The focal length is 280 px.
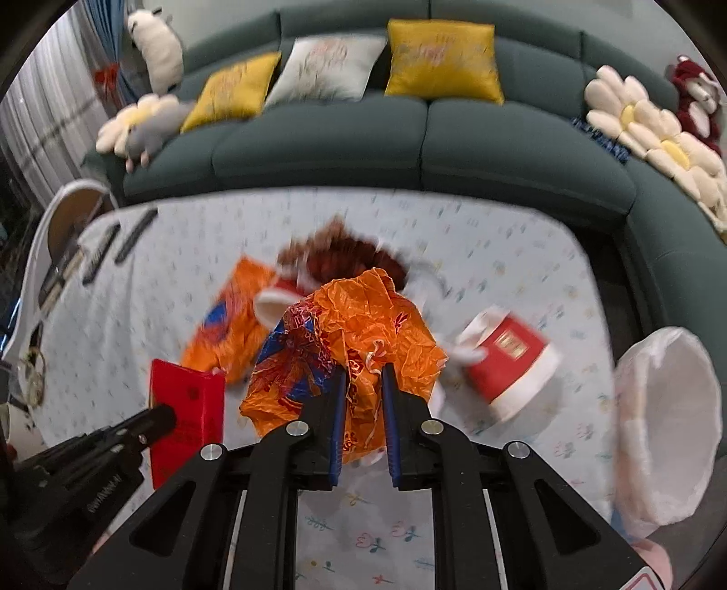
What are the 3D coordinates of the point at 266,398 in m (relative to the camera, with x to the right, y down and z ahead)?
(-0.061, 0.058, 0.162)

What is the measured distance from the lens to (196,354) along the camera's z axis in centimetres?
25.7

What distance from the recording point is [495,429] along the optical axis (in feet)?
0.697

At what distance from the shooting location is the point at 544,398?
8.62 inches

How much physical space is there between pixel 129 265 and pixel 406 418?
56.2 cm

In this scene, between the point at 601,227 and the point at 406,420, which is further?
the point at 601,227

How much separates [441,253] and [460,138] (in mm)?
523

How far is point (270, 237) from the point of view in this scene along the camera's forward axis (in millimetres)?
375

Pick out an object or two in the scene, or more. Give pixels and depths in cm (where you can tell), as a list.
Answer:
- red-and-white paper cup (509, 363): 21.2 cm
- crumpled orange plastic bag (355, 327): 13.8 cm
- green sofa (409, 150): 67.5 cm
- white bin bag (668, 427)

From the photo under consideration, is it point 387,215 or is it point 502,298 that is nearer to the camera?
point 502,298

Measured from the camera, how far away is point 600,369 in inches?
8.69

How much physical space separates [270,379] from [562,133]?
103.3cm

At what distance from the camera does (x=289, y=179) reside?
0.795m

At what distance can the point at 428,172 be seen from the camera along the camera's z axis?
2.293 feet

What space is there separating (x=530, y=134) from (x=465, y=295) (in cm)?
69.8

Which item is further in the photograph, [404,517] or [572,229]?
[572,229]

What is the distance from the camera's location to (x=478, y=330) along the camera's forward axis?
23.2 centimetres

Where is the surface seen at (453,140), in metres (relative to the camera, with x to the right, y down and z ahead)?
(0.237, -0.444, 0.637)
